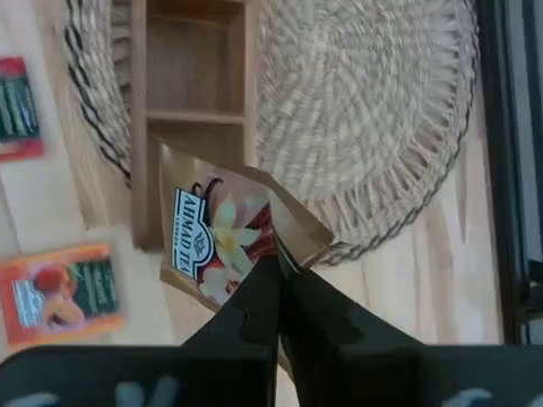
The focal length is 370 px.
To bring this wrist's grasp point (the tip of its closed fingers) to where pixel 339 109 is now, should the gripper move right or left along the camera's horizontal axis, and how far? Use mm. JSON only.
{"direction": "right", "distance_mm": 57}

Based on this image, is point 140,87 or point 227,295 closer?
point 227,295

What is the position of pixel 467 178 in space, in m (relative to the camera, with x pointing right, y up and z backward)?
(0.204, 0.026, -0.399)

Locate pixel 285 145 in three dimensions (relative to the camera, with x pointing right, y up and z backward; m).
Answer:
(0.011, 0.048, -0.307)

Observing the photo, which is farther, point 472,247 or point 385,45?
point 472,247

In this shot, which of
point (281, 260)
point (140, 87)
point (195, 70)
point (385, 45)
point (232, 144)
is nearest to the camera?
point (281, 260)

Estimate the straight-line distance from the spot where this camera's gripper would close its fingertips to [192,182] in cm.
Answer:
4.2

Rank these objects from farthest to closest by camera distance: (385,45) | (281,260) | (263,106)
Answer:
1. (385,45)
2. (263,106)
3. (281,260)

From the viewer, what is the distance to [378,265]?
1.183ft

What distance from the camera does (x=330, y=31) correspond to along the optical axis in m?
0.316

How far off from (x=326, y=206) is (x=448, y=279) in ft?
0.568

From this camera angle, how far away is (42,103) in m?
0.238

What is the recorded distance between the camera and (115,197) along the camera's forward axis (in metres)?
0.261

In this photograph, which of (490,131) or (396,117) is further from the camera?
(490,131)

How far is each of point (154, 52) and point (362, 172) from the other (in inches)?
7.94

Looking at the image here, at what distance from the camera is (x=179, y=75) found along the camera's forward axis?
10.24 inches

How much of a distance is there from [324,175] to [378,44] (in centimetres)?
12.9

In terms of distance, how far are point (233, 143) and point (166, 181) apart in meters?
0.111

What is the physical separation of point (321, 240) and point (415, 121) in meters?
0.300

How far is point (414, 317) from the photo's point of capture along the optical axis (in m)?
0.384

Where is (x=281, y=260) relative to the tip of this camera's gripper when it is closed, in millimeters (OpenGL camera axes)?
(0, 4, 8)

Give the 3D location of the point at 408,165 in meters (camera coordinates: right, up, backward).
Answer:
(0.130, 0.036, -0.360)

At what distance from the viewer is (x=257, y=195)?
0.353ft

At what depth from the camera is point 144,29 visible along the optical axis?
213 mm

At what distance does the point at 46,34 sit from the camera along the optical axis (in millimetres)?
236

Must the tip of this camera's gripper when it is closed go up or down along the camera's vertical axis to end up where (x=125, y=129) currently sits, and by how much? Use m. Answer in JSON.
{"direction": "up", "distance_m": 0.072}

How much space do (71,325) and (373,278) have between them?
0.265 metres
